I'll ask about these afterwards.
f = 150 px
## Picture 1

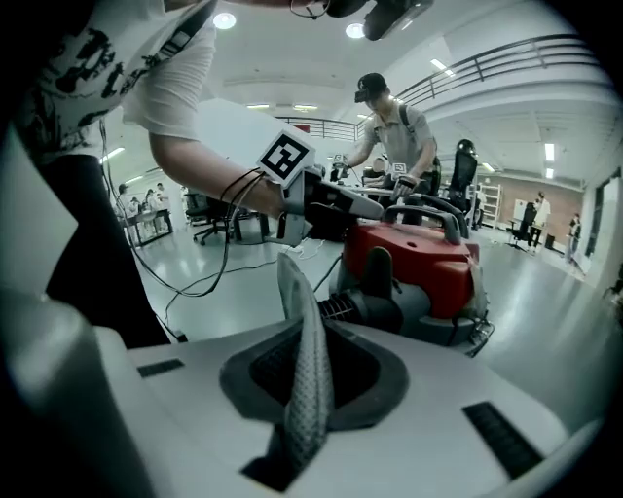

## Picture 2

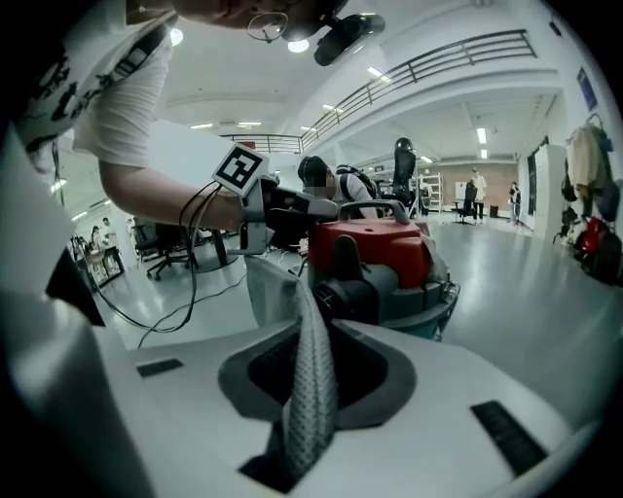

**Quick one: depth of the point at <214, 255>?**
The point at <214, 255> appears at a camera distance of 6.1 feet.

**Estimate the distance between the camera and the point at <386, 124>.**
In this image, the depth of the point at <386, 124> is roughly 9.3 feet.

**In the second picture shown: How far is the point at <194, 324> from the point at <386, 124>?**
Between the point at <194, 324> and the point at <386, 124>, the distance is 15.8 feet.

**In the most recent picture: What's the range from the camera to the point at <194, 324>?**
The depth of the point at <194, 324> is 2.0 feet.

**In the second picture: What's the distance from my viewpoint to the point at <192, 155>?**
The camera sees the point at <192, 155> at a depth of 8.2 feet.

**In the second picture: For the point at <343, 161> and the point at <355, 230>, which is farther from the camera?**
For the point at <343, 161> versus the point at <355, 230>, the deeper object is the point at <343, 161>.

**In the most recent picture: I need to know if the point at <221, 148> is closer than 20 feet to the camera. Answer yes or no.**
yes

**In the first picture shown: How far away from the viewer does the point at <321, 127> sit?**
The point at <321, 127> lies at roughly 17.3 feet from the camera.

